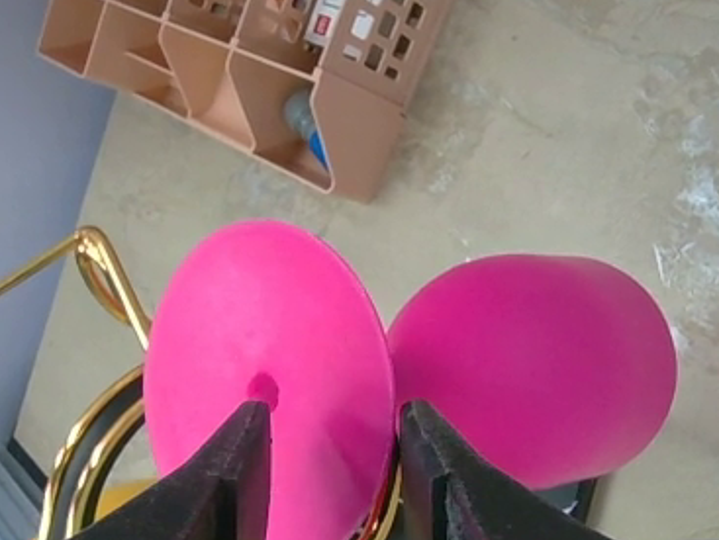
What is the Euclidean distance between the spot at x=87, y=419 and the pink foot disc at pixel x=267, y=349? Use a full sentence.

The actual distance between the spot at x=87, y=419 and the pink foot disc at pixel x=267, y=349 is close to 11.0 centimeters.

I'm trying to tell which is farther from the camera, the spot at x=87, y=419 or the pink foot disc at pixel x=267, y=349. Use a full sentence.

As for the spot at x=87, y=419 and the pink foot disc at pixel x=267, y=349, the farther away is the spot at x=87, y=419.

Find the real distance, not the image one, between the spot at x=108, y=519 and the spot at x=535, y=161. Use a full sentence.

From the spot at x=108, y=519 to the spot at x=535, y=161 it is 40.8 centimeters.

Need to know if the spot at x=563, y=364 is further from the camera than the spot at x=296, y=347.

Yep.

